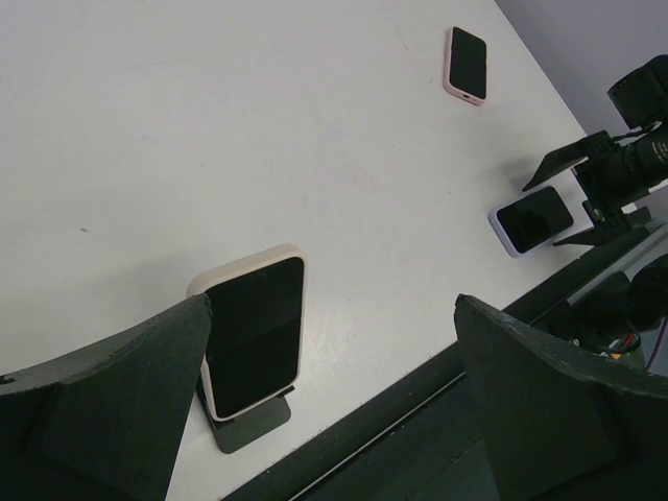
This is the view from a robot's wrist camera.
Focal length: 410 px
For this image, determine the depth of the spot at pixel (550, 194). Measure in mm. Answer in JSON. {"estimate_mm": 630}
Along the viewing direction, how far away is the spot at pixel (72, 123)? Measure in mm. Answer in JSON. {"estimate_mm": 407}
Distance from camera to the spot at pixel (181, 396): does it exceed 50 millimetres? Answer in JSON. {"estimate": true}
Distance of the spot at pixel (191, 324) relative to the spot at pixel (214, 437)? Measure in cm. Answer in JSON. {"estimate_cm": 27.5}
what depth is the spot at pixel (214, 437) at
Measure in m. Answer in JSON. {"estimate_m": 0.359}
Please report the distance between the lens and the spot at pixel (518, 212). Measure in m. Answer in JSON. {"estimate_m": 0.589}
